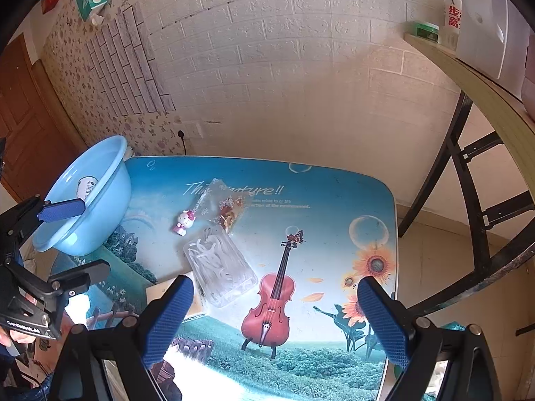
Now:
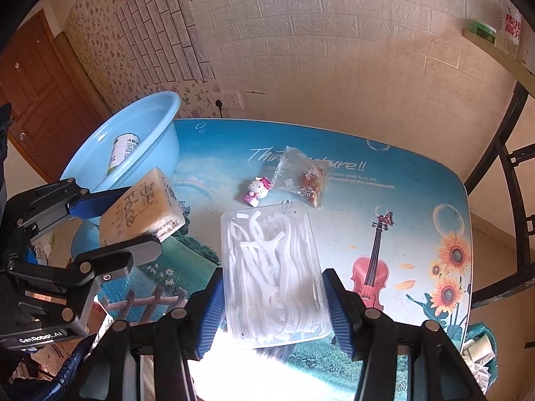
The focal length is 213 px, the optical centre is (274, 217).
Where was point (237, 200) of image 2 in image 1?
[171, 231]
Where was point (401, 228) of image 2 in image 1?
[312, 244]
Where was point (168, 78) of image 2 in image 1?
[134, 110]
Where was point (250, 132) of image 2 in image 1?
[189, 167]
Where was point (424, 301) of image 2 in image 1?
[335, 312]
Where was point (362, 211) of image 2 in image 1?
[273, 232]
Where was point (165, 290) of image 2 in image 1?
[120, 307]
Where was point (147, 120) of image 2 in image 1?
[106, 160]
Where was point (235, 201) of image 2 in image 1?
[170, 232]
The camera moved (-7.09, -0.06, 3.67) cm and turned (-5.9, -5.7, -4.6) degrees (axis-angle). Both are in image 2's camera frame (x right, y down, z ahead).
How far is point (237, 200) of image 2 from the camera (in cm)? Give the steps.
Same point in image 1: (171, 231)
Lens distortion: too large to triangulate
Depth ≈ 24.8 cm
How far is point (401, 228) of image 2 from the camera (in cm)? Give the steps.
Same point in image 1: (312, 244)
Lens distortion: too large to triangulate
Depth ≈ 19.7 cm
